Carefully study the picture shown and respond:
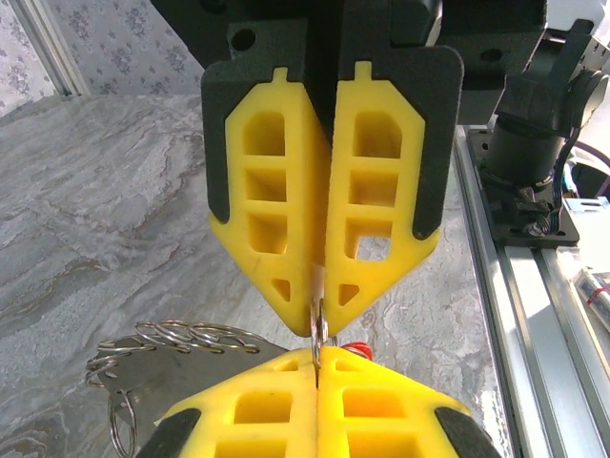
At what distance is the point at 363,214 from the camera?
84 mm

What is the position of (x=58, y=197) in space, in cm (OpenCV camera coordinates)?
(-29.5, -3.7, 43.5)

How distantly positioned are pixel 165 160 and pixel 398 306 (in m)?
0.35

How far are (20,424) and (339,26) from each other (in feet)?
1.00

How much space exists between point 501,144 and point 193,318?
320 millimetres

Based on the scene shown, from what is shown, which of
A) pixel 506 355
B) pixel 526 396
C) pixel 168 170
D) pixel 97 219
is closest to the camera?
pixel 526 396

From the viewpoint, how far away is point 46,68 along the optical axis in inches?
28.23

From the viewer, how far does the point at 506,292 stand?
11.56 inches

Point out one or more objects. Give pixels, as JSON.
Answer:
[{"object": "small red-headed key", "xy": [355, 348]}]

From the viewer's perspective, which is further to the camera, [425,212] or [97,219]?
[97,219]

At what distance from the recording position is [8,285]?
0.34 meters

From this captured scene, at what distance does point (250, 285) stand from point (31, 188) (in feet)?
1.11

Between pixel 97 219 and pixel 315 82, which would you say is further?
pixel 97 219

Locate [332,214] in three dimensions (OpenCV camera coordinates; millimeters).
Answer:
(5, -4, 86)

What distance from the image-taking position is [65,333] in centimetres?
29.4

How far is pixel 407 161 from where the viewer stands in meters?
0.08

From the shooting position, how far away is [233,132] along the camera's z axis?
8.9cm

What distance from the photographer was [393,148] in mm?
89
